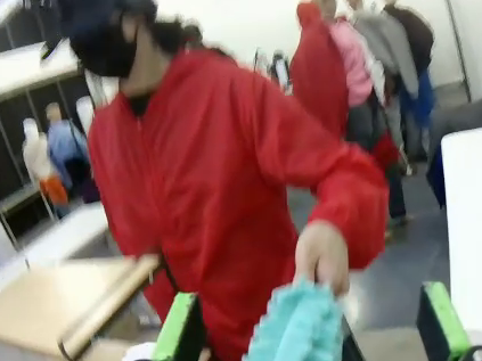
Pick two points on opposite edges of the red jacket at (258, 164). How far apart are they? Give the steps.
Actual size ≈ 37.5 cm
Edge pixels: (163, 249), (310, 118)
Apparent size = sqrt((310 - 163)^2 + (249 - 118)^2) = 197 px
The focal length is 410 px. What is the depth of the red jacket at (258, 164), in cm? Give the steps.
Distance from the camera = focal length * actual size / apparent size = 410 * 37.5 / 197 = 78.0 cm
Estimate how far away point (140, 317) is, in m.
2.679
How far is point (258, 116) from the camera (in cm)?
70.8
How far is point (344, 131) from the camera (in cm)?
230.1
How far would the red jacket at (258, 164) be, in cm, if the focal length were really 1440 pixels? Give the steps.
Distance from the camera = focal length * actual size / apparent size = 1440 * 37.5 / 197 = 274.1 cm
